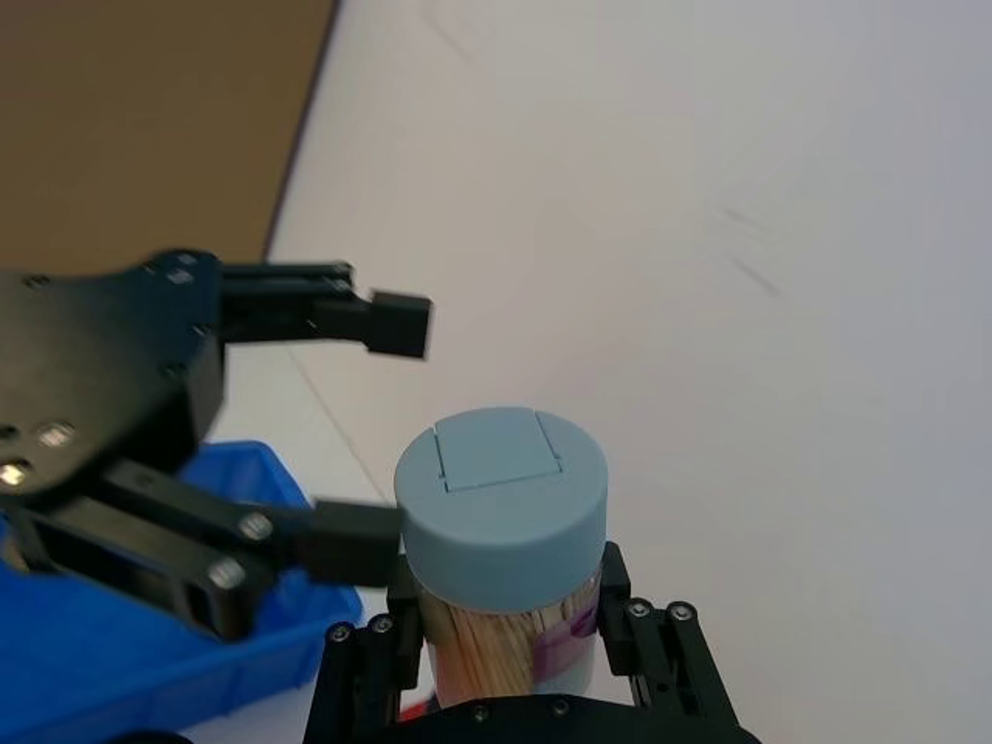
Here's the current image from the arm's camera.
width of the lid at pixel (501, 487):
4.1 cm
